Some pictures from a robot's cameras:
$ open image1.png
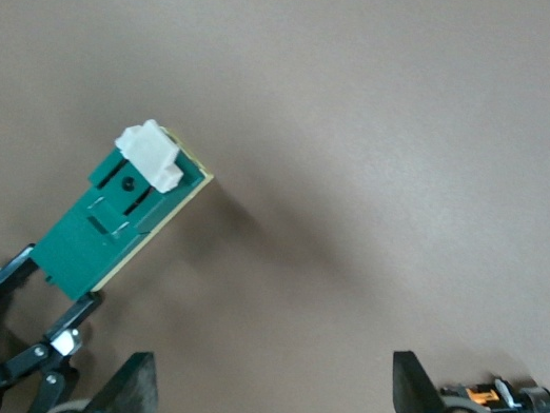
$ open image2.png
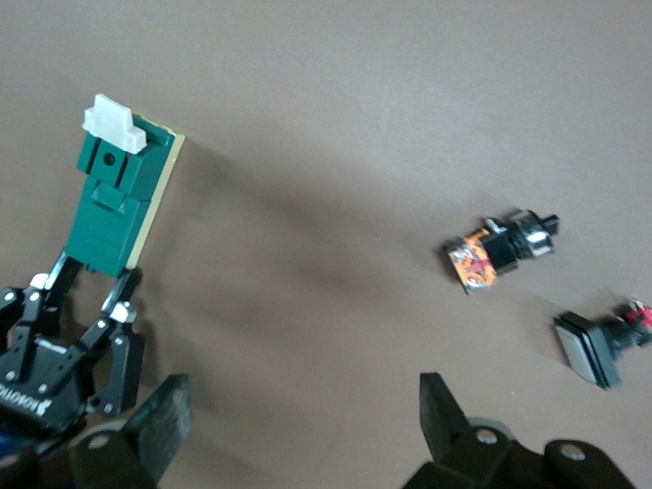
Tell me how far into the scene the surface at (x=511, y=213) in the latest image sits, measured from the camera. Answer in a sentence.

The z-distance from the camera to the surface at (x=511, y=213) in the latest image is 29.2 cm.

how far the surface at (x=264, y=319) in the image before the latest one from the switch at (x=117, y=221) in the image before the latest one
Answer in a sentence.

The real-world distance between the surface at (x=264, y=319) in the image before the latest one and the switch at (x=117, y=221) in the image before the latest one is approximately 11.7 cm.

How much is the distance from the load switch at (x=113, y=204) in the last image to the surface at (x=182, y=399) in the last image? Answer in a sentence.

The distance from the load switch at (x=113, y=204) in the last image to the surface at (x=182, y=399) in the last image is 18.9 cm.

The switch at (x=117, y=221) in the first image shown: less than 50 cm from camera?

yep

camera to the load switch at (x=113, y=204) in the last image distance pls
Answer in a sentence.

The load switch at (x=113, y=204) in the last image appears at a camera distance of 28.3 cm.

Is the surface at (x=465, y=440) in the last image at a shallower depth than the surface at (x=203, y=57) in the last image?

yep

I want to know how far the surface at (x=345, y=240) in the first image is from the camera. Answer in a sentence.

The surface at (x=345, y=240) in the first image appears at a camera distance of 27.1 cm.

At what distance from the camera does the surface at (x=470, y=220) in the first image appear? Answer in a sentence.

The surface at (x=470, y=220) in the first image sits 26.0 cm from the camera.

